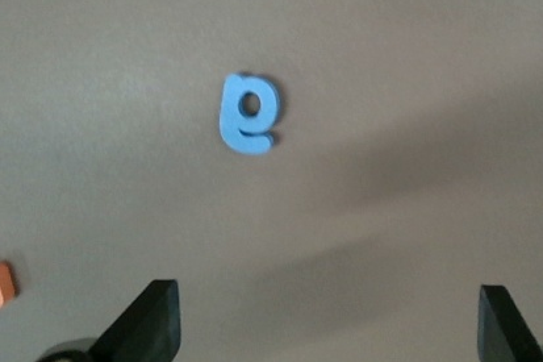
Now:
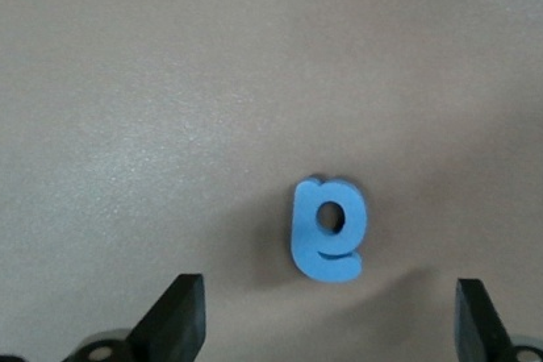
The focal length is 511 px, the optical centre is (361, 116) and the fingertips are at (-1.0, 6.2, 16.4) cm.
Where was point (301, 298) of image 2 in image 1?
[226, 164]
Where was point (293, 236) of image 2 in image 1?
[221, 114]
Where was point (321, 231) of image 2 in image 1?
[241, 113]
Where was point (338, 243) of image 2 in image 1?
[254, 124]
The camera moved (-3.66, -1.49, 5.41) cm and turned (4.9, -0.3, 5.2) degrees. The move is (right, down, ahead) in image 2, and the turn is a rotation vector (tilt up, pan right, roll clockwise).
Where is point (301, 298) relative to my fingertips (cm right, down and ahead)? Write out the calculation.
In image 1: (226, 164)
Lens distortion: small
Corrected for the turn = (226, 164) rotated by (-4.9, 0.3, -5.2) degrees = (234, 221)
Parallax in y = 221 - 298 = -77 px
Pixels from centre = 221 - 116 = 105 px
Depth = (focal length × move down - pixels from centre × move ahead) / parallax = (511 × (-1.49) - 105 × 5.41) / (-77) = (-761.39 - 568.05) / (-77) = -1329.44 / (-77) = 17.3 cm
Right of the camera = (x - centre x) × depth / focal length = (301 - 361) × 17.3 / 511 = -2.0 cm
Down from the camera = (y - centre y) × depth / focal length = (298 - 116) × 17.3 / 511 = 6.2 cm
From the fingertips = (right, down, depth) - fingertips = (-2.0, 6.2, 17.3) - (-1.0, 6.2, 16.4) = (-1.0, 0.0, 0.9) cm
Would closing now pinch that exact spot? maybe
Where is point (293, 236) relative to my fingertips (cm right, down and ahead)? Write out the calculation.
In image 1: (221, 114)
Lens distortion: small
Corrected for the turn = (221, 114) rotated by (-4.9, 0.3, -5.2) degrees = (226, 170)
Parallax in x = 226 - 293 = -67 px
Pixels from centre = 226 - 361 = -135 px
Depth = (focal length × move right - pixels from centre × move ahead) / parallax = (511 × (-3.66) - (-135) × 5.41) / (-67) = (-1870.26 - (-730.35)) / (-67) = -1139.91 / (-67) = 17.0 cm
Right of the camera = (x - centre x) × depth / focal length = (293 - 361) × 17.0 / 511 = -2.3 cm
Down from the camera = (y - centre y) × depth / focal length = (236 - 116) × 17.0 / 511 = 4.0 cm
From the fingertips = (right, down, depth) - fingertips = (-2.3, 4.0, 17.0) - (-1.0, 6.2, 16.4) = (-1.3, -2.2, 0.6) cm
Would closing now pinch that exact spot? no
